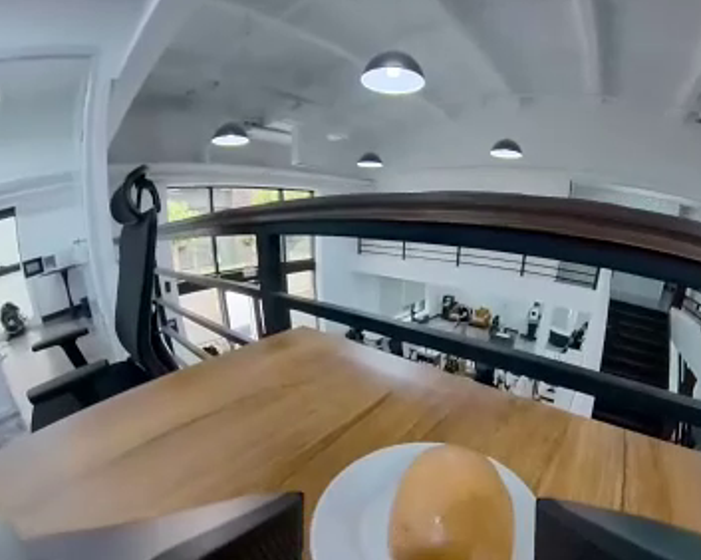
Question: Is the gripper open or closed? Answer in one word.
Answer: Open

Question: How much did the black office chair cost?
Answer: Can't tell from the photo.

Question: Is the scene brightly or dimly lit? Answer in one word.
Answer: Brightly

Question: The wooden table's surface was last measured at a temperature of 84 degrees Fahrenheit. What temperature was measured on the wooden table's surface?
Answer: The wooden table's surface was measured at 84 degrees Fahrenheit.

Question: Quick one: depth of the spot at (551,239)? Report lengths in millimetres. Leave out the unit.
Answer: 335

